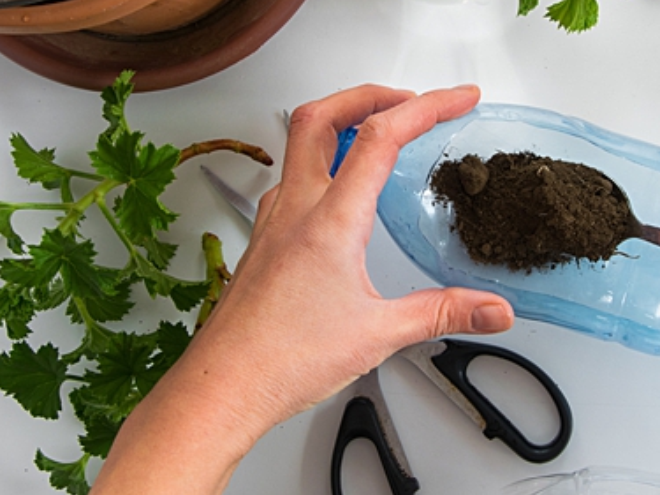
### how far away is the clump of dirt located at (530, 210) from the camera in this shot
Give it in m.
It's roughly 0.462 metres from the lens.

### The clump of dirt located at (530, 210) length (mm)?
Probably 87 millimetres.

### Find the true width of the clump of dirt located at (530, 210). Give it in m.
I'd say 0.050 metres.

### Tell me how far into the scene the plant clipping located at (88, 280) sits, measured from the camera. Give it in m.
It's roughly 0.451 metres from the lens.

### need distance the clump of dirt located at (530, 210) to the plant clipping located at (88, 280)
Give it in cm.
It's about 18.9 centimetres.

